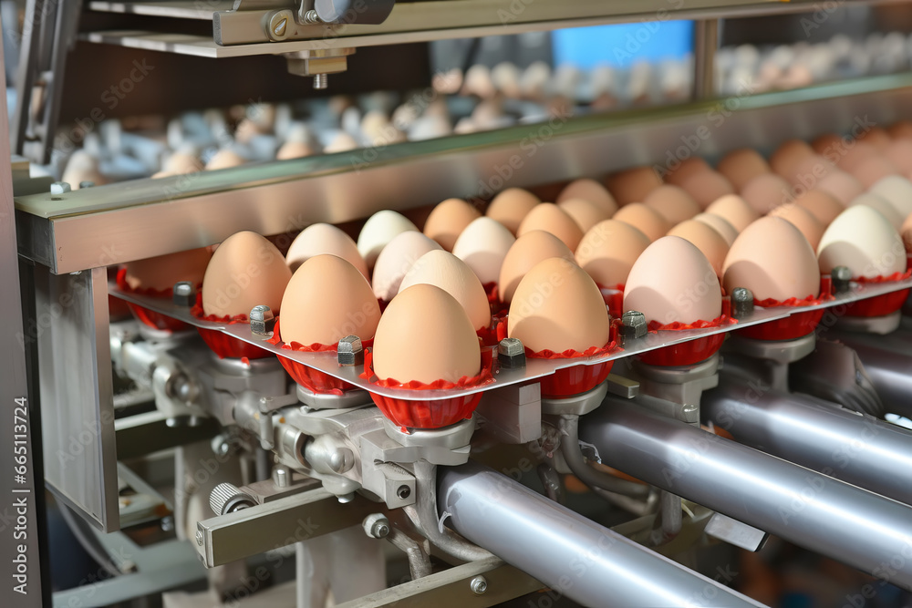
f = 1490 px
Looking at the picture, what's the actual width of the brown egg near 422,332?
4.4 centimeters
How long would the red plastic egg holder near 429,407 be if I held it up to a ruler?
5.2 centimeters
